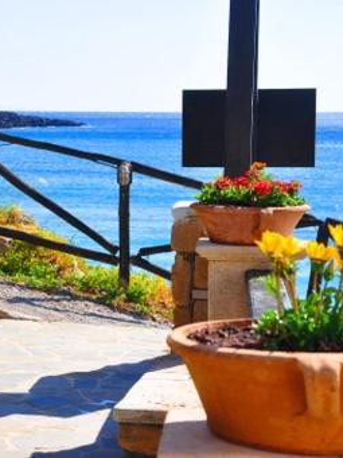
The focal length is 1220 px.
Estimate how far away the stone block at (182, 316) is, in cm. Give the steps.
Endpoints: (179, 306), (179, 326)
True size ≈ 11.1 cm
Size in the image = 326 - 306 = 20 px
Depth = focal length · true size / size in the image = 1220 · 11.1 / 20 = 677.1 cm
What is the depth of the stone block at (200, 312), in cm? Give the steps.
Endpoints: (198, 300), (198, 322)
True size ≈ 11.9 cm
Size in the image = 322 - 300 = 22 px
Depth = focal length · true size / size in the image = 1220 · 11.9 / 22 = 659.9 cm
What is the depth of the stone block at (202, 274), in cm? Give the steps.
Endpoints: (201, 257), (200, 289)
True size ≈ 17.2 cm
Size in the image = √((201 - 200)² + (289 - 257)²) = 32 px
Depth = focal length · true size / size in the image = 1220 · 17.2 / 32 = 655.8 cm
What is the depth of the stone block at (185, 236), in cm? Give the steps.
Endpoints: (190, 216), (190, 252)
True size ≈ 19.8 cm
Size in the image = 252 - 216 = 36 px
Depth = focal length · true size / size in the image = 1220 · 19.8 / 36 = 671.0 cm
